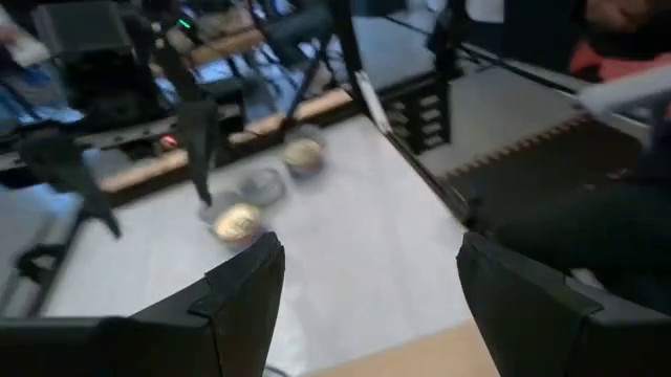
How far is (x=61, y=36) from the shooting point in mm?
208

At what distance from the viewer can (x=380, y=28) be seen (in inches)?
161.10

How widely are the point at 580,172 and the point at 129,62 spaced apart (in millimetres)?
1995

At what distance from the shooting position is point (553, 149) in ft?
6.142

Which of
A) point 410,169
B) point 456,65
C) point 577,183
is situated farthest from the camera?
point 577,183

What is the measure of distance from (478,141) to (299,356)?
1.963 m

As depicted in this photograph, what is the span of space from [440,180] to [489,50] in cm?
278.0

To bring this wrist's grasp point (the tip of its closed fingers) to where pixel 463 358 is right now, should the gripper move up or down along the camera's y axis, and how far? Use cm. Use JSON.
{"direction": "down", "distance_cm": 9.9}

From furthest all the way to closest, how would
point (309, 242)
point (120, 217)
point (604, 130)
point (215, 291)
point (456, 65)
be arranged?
point (604, 130) → point (456, 65) → point (120, 217) → point (309, 242) → point (215, 291)

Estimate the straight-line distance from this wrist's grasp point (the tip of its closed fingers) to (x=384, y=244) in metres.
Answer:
0.436

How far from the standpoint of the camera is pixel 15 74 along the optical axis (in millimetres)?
3346

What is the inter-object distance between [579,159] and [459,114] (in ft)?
2.720

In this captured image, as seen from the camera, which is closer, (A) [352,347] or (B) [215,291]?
(B) [215,291]

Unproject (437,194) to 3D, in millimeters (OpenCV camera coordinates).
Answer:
(171, 4, 588)

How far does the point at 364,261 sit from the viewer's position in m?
0.521

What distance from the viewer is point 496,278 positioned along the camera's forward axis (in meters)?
0.083

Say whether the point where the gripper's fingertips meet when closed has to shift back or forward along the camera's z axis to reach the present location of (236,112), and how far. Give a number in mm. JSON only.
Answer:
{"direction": "forward", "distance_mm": 198}

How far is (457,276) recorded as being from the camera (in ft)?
1.512

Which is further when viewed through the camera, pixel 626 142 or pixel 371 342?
pixel 626 142

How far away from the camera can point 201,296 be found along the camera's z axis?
65 millimetres

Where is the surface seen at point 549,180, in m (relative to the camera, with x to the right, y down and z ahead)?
(1.068, -0.057, 1.703)

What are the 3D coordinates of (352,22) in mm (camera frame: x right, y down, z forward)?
(30, -365, 727)

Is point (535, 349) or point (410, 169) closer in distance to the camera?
point (535, 349)

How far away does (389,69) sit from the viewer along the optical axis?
3.144 m

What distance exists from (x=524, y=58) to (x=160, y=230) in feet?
9.256

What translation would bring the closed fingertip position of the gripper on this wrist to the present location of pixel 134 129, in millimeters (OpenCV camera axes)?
(-171, -68, 155)

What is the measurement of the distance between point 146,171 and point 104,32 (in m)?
0.784
